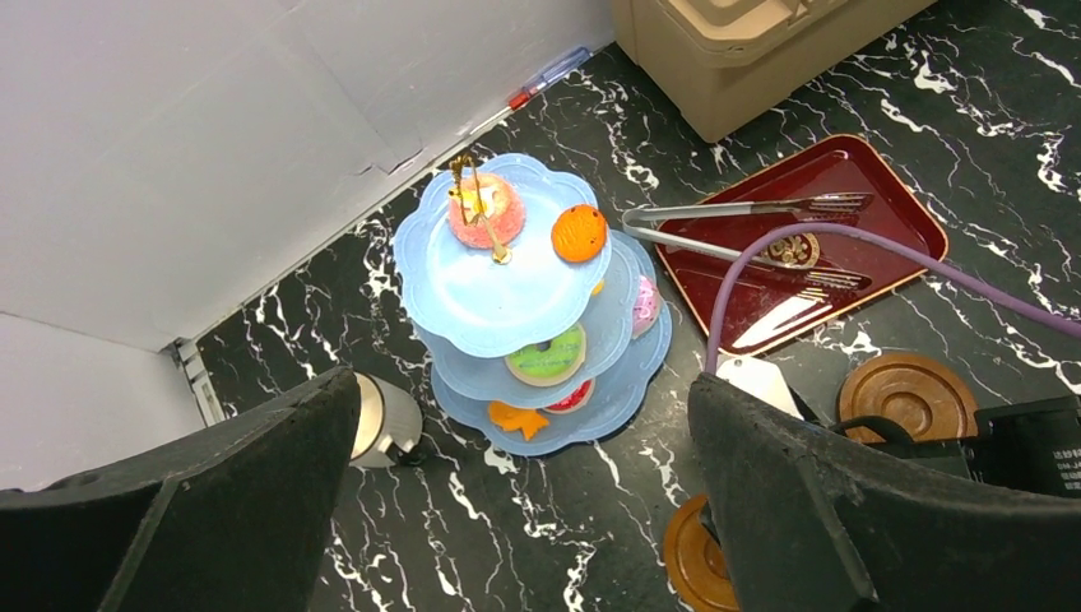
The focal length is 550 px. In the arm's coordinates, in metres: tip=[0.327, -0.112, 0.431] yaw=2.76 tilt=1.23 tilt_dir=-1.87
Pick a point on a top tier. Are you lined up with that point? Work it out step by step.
Top tier: pixel (497, 306)
Going straight down, the gripper lands at: (617, 470)
Error right in the picture ≈ -0.065 m
Error up in the picture ≈ 0.099 m
Picture right, in the arm's axes = (cos(yaw), sin(yaw)) = (cos(2.76), sin(2.76)) = (-0.928, 0.372)
Picture up, in the arm's axes = (-sin(yaw), cos(yaw)) = (-0.372, -0.928)
Move = error right × picture right + error up × picture up = -0.065 × (-0.928, 0.372) + 0.099 × (-0.372, -0.928) = (0.023, -0.116) m
Target = tip + move = (0.327, -0.112) + (0.023, -0.116) = (0.350, -0.228) m
Length of the move = √(0.023² + (-0.116)²) = 0.118 m
Lined up (within 0.02 m)? 0.118 ≥ 0.02, so no
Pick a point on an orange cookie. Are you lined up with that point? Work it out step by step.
Orange cookie: pixel (579, 230)
Going straight down, the gripper lands at: (617, 470)
Error right in the picture ≈ -0.006 m
Error up in the picture ≈ 0.150 m
Picture right, in the arm's axes = (cos(yaw), sin(yaw)) = (cos(2.76), sin(2.76)) = (-0.928, 0.372)
Picture up, in the arm's axes = (-sin(yaw), cos(yaw)) = (-0.372, -0.928)
Move = error right × picture right + error up × picture up = -0.006 × (-0.928, 0.372) + 0.150 × (-0.372, -0.928) = (-0.050, -0.141) m
Target = tip + move = (0.327, -0.112) + (-0.050, -0.141) = (0.277, -0.253) m
Length of the move = √((-0.050)² + (-0.141)²) = 0.150 m
Lined up (within 0.02 m)? 0.150 ≥ 0.02, so no
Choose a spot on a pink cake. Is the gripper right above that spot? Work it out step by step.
Pink cake: pixel (505, 209)
Going straight down, the gripper lands at: (617, 470)
Error right in the picture ≈ -0.056 m
Error up in the picture ≈ 0.163 m
Picture right, in the arm's axes = (cos(yaw), sin(yaw)) = (cos(2.76), sin(2.76)) = (-0.928, 0.372)
Picture up, in the arm's axes = (-sin(yaw), cos(yaw)) = (-0.372, -0.928)
Move = error right × picture right + error up × picture up = -0.056 × (-0.928, 0.372) + 0.163 × (-0.372, -0.928) = (-0.009, -0.172) m
Target = tip + move = (0.327, -0.112) + (-0.009, -0.172) = (0.318, -0.284) m
Length of the move = √((-0.009)² + (-0.172)²) = 0.172 m
Lined up (within 0.02 m)? 0.172 ≥ 0.02, so no
